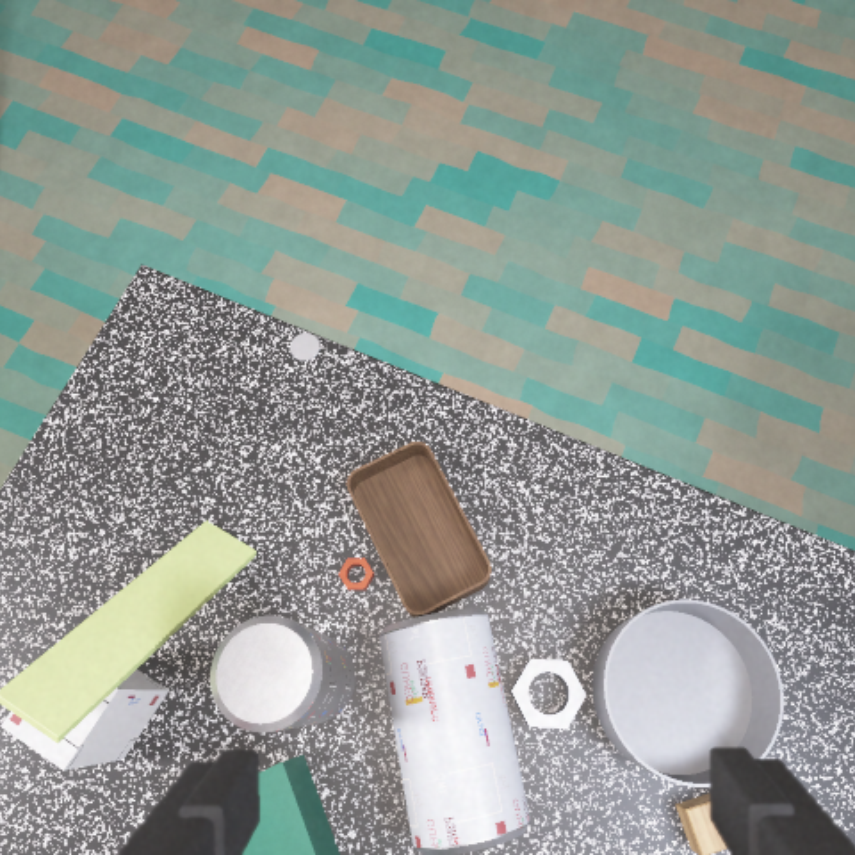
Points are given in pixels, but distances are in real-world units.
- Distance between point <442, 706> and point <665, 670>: 0.152 meters
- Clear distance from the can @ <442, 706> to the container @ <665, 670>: 0.054 meters
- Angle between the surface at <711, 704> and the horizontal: 0 degrees
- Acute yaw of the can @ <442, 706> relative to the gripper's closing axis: 79 degrees
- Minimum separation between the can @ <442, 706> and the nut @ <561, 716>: 0.007 meters
